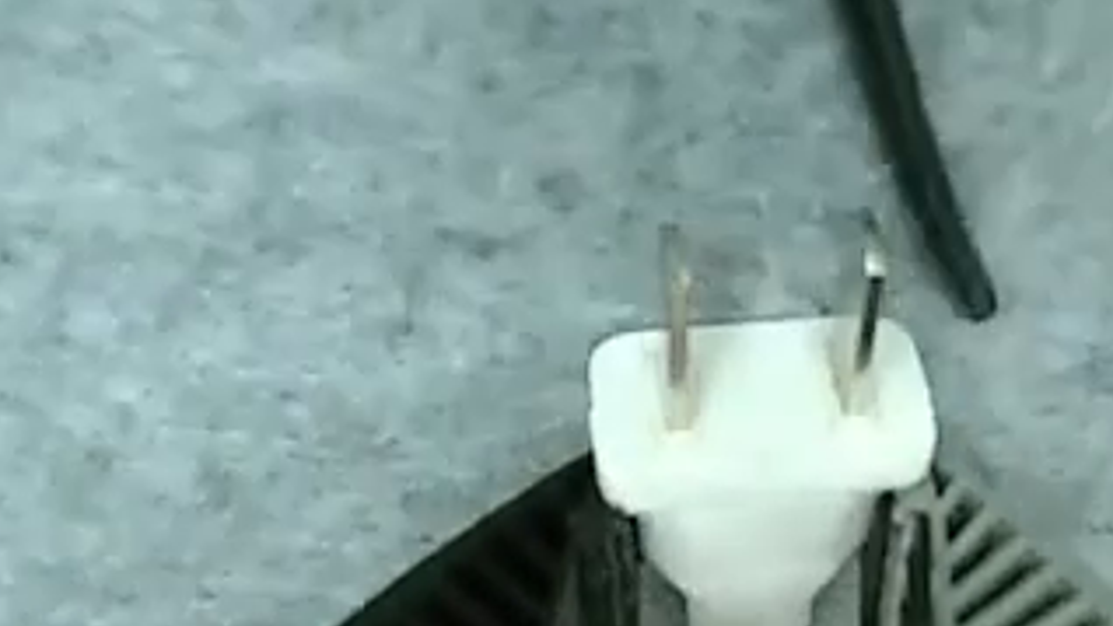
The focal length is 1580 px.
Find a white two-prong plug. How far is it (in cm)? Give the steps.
Pixel: (750, 442)
Endpoints: (601, 475), (930, 470)
Apparent size = sqrt((930 - 601)^2 + (475 - 470)^2) = 329 px
Real size: about 2.1 cm
Depth = focal length * real size / apparent size = 1580 * 2.1 / 329 = 10.1 cm
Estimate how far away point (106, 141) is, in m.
0.082
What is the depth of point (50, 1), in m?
0.075
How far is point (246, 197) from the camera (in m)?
0.085
